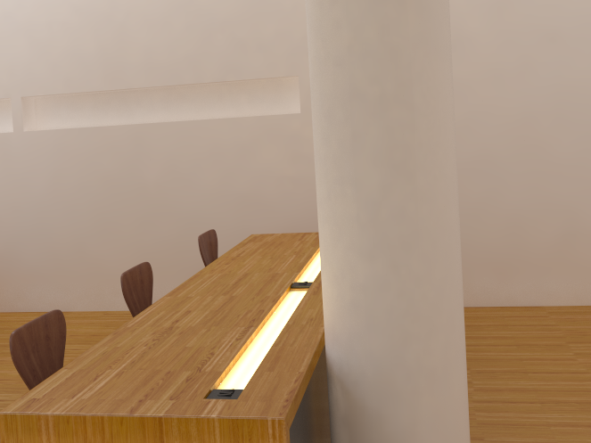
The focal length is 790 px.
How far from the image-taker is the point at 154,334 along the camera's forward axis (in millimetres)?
2755

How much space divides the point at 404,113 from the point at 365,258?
0.43 meters

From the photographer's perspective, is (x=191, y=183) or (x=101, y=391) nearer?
(x=101, y=391)

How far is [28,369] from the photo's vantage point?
8.59 ft

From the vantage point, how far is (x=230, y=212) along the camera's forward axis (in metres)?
5.66

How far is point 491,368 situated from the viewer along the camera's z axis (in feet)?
13.7

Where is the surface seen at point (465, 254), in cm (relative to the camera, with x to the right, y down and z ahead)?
(114, 22, 544)

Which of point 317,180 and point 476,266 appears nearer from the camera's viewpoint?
point 317,180

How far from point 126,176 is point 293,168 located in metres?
1.25

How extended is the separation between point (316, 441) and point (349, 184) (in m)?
0.82

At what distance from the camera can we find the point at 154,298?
19.1 feet

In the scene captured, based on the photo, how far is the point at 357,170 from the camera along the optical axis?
226 centimetres

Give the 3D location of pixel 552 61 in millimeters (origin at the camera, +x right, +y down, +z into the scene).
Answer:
(1662, -1043, 5188)

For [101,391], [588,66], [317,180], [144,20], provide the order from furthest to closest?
[144,20] → [588,66] → [317,180] → [101,391]

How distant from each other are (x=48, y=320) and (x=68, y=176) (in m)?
3.20

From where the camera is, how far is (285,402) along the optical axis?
203cm

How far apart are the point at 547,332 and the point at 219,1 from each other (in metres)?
3.05

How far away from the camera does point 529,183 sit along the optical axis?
5314mm

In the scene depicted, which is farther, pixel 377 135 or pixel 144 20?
pixel 144 20

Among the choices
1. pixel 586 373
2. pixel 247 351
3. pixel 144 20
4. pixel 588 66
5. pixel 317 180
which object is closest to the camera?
pixel 317 180

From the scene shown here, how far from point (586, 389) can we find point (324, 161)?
84.5 inches

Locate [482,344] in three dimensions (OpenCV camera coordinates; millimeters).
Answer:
(1054, 691, 4596)

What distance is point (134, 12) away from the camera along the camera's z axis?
5.57m
